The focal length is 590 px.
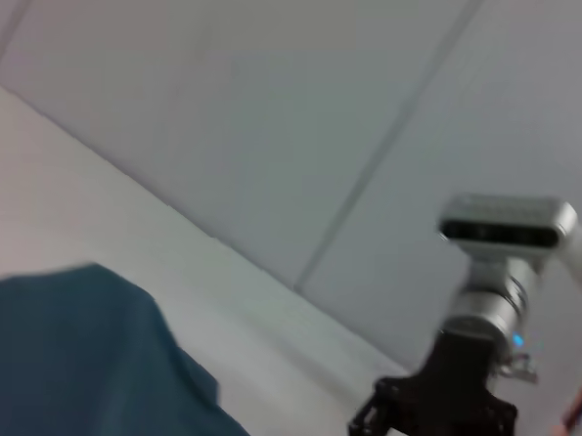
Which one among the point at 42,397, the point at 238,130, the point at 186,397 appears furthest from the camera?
the point at 238,130

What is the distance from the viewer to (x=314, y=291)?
37.24 inches

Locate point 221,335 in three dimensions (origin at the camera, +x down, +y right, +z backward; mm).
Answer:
(123, -73, -621)

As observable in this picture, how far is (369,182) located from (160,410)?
580mm

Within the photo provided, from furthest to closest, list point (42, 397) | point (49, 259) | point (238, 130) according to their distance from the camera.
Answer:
point (238, 130), point (49, 259), point (42, 397)

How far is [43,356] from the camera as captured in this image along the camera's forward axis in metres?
0.420

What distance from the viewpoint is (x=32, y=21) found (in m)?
1.129

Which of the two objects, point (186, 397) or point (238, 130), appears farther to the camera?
point (238, 130)

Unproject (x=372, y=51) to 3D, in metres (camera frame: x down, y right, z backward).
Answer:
(-0.258, 0.125, -0.930)

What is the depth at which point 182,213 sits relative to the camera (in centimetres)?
102.9

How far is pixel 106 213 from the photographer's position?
796mm

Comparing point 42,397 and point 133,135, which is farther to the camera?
point 133,135

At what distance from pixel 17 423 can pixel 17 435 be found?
0.011m

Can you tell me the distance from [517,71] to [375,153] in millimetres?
232

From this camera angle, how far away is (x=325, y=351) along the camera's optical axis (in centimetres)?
75.3

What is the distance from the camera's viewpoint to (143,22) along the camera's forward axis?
1.056 meters

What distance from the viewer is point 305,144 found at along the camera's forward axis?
3.174 ft

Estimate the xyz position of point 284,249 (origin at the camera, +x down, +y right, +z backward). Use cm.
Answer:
(5.2, -1.1, -97.0)

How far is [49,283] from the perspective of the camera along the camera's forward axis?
52.2 centimetres

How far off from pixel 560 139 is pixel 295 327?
45.6 centimetres

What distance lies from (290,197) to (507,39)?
39.7cm

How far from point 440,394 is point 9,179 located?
55.8 centimetres

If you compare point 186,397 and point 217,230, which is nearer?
point 186,397
